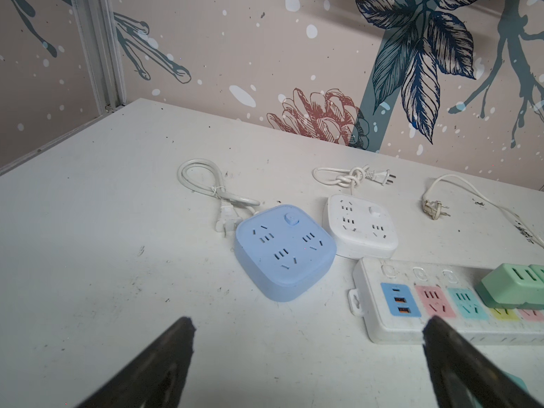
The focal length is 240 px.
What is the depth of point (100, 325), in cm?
18.8
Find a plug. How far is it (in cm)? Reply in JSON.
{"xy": [228, 220], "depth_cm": 28.5}
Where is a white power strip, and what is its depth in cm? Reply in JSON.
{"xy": [403, 292], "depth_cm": 24.8}
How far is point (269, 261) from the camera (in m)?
0.235
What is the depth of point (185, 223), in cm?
28.5
